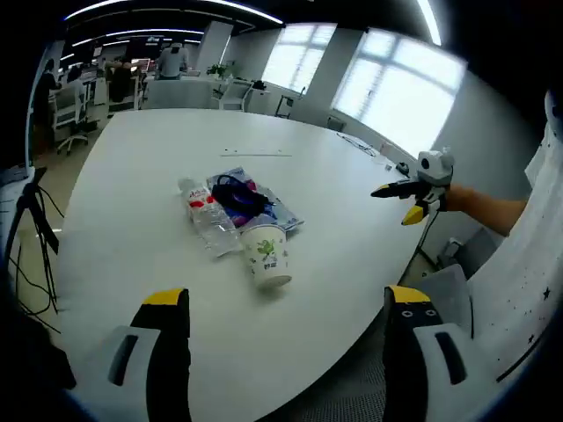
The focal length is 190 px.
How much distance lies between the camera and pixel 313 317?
249 millimetres

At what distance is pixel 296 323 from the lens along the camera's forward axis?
234 millimetres

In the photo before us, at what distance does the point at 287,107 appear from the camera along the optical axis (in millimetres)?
3077

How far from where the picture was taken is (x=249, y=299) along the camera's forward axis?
24.1 cm

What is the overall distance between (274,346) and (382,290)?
26.2 cm

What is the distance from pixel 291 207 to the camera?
0.449 meters

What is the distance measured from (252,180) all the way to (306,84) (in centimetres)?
352.7

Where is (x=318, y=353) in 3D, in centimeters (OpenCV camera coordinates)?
(4.6, 20.7, 20.2)

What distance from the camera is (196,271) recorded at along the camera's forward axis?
24.1 cm

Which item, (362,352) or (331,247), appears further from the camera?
(331,247)

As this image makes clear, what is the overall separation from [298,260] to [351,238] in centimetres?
17.6

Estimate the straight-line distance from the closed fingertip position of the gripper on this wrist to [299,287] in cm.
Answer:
18.1

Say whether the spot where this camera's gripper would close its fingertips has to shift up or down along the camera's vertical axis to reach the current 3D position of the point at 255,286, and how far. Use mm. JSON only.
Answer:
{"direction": "down", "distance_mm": 66}

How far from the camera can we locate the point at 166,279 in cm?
21.0

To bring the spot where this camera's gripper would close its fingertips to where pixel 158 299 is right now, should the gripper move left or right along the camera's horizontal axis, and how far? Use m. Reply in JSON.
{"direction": "left", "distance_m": 0.072}

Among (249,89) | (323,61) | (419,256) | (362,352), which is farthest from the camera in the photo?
(323,61)

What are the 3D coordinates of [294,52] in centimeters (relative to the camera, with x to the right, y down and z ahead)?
(16.0, -342.8, 298.1)

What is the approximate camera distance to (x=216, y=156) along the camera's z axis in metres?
0.510

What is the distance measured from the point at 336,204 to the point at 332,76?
9.942 feet

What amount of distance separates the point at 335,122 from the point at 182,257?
2.748m

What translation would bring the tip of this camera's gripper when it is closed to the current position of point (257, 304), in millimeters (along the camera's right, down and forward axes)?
(-40, 87, 114)

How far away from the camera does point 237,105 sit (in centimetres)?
232.4

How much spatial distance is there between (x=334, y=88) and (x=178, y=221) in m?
3.183

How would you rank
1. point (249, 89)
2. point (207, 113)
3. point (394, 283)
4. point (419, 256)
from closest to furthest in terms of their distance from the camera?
point (394, 283) → point (207, 113) → point (419, 256) → point (249, 89)

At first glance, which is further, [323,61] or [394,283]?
[323,61]

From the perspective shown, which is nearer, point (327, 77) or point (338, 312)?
point (338, 312)

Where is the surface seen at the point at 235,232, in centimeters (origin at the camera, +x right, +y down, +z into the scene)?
(-8.4, 3.8, 29.2)
